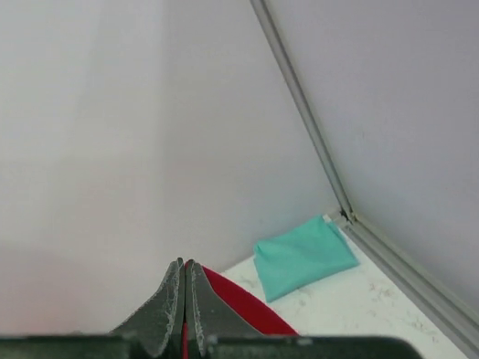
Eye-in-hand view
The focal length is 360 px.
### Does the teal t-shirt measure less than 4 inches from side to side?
no

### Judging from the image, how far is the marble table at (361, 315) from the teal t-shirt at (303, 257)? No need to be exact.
8 inches

